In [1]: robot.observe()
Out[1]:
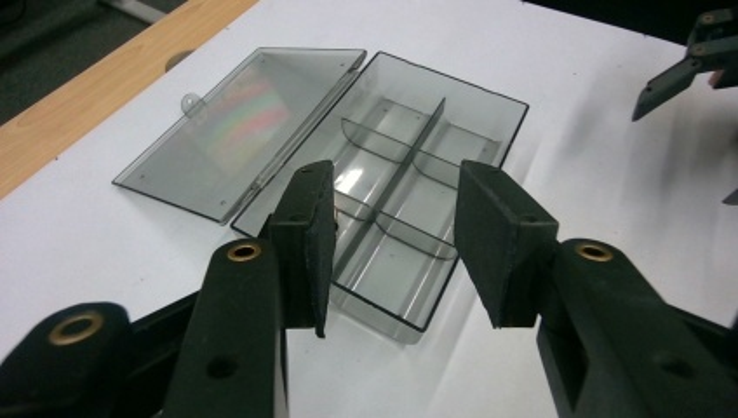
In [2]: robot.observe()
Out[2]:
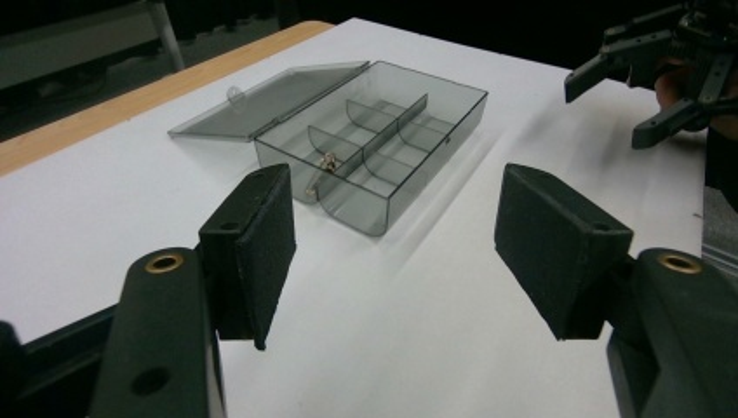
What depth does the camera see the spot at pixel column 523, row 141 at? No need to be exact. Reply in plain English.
About 38 cm.
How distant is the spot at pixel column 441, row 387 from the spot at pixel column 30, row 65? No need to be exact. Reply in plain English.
It comes to 176 cm.
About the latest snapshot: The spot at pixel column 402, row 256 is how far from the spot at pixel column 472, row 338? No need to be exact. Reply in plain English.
Estimated: 7 cm.
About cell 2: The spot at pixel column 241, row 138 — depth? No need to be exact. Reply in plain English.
30 cm or so.
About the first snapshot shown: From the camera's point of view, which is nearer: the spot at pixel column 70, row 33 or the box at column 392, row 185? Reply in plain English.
It's the box at column 392, row 185.
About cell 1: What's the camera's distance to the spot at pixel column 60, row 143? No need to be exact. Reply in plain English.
The depth is 32 cm.
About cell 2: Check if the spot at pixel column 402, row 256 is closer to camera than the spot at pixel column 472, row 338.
No.
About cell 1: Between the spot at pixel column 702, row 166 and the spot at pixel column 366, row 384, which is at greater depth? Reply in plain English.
It would be the spot at pixel column 702, row 166.
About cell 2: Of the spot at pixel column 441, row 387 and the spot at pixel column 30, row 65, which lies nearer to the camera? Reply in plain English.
Pretty sure it's the spot at pixel column 441, row 387.
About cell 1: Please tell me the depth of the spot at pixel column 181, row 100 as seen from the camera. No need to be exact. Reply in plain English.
Estimated at 32 cm.
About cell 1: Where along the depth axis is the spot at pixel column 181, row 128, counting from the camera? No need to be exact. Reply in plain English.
It's about 31 cm away.
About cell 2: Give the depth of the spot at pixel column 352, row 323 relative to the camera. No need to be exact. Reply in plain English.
I'd say 23 cm.
